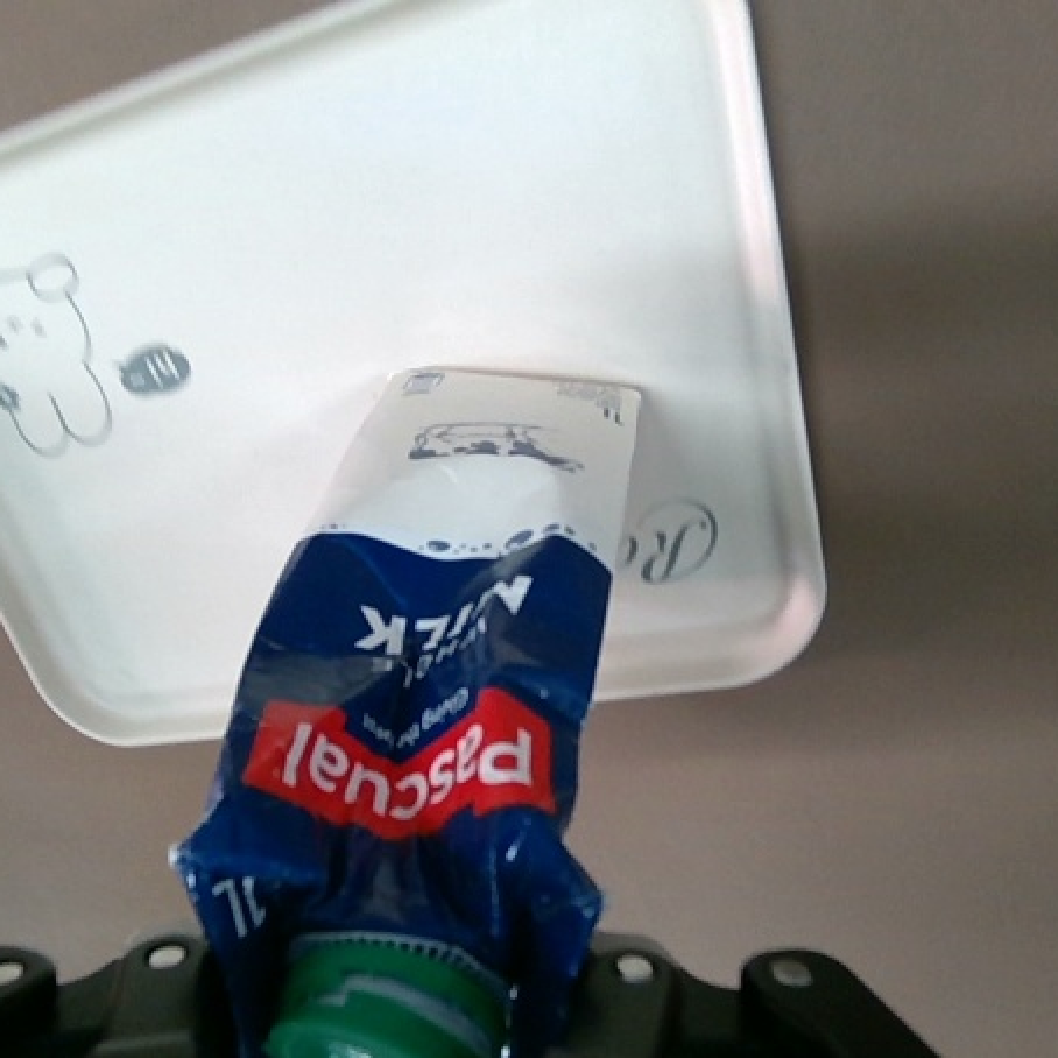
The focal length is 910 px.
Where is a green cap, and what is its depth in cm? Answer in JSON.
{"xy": [388, 1031], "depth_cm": 10.6}
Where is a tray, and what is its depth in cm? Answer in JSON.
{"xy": [355, 196], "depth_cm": 26.8}
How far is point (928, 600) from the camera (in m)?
0.279
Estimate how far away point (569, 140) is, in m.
0.247
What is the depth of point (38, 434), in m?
0.332
